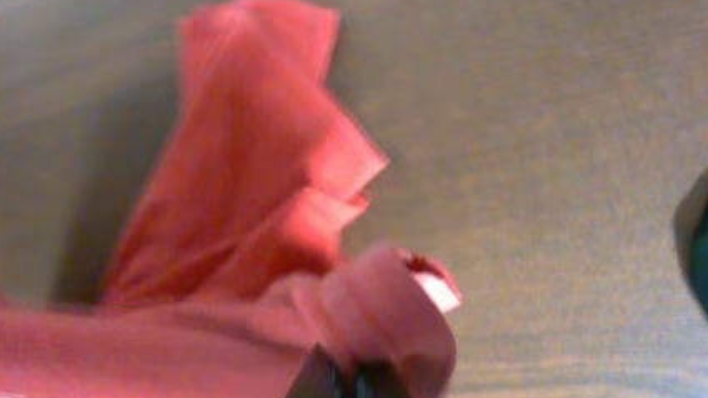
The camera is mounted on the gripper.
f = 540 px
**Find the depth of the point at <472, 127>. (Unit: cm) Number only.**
34.2

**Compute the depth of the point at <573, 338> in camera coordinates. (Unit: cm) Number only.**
31.3

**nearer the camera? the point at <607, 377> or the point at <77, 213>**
point at <607, 377>

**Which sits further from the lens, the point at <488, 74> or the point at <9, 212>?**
point at <9, 212>

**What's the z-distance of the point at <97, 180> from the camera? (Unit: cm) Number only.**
46.0

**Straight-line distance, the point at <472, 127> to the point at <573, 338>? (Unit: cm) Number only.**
13.8

